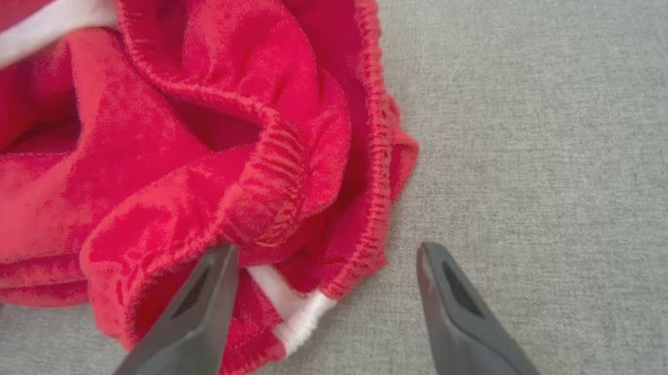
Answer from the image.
Operator: Estimate the distance that separates the spot at (347, 345) and the waistband @ (269, 202).
Robot: 2.0 in or so.
Operator: farther from camera: the spot at (151, 119) or the spot at (411, 101)?
Robot: The spot at (411, 101) is further away.
Operator: Which is nearer in depth, the spot at (416, 64) or the waistband @ (269, 202)?
Robot: the waistband @ (269, 202)
Operator: I'm trying to tell which is farther from the camera, the spot at (644, 64) or the spot at (82, 36).
Robot: The spot at (644, 64), it's more distant.
Operator: Does the gap between the lens and the spot at (267, 214) exceed 6 in? (Y/N)
Robot: N.
